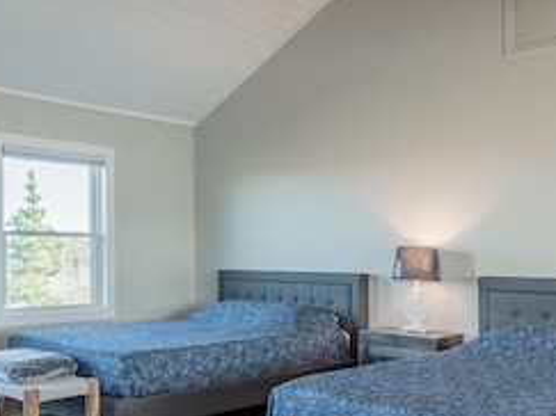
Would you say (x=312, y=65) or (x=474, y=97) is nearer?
(x=474, y=97)

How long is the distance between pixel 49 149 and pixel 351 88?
2.43 metres

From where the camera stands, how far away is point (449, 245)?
14.9 feet

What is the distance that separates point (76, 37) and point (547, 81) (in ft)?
10.4

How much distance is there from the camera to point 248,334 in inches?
177

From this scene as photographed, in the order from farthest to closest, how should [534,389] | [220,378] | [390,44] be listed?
[390,44], [220,378], [534,389]

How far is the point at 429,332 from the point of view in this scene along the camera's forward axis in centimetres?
449

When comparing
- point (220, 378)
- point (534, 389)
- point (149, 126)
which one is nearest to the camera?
point (534, 389)

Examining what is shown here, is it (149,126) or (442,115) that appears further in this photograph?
(149,126)

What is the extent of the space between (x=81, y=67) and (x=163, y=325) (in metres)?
2.06

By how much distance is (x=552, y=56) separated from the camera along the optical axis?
417cm

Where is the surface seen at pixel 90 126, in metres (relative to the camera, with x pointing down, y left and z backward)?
(-0.66, 1.57, -5.67)

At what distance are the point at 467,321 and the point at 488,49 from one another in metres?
1.76

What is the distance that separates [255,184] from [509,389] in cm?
343

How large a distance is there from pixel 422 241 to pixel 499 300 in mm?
695

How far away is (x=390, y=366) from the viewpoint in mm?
3271

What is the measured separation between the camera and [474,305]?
4431mm

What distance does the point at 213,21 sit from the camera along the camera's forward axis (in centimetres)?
521

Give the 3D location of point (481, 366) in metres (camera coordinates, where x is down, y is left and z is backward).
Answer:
(0.79, -0.99, -3.28)

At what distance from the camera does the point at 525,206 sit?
423cm

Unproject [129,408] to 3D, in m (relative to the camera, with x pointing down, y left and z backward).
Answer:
(1.10, 0.82, -3.61)

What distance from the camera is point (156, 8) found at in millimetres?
4847

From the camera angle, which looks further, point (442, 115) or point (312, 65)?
point (312, 65)
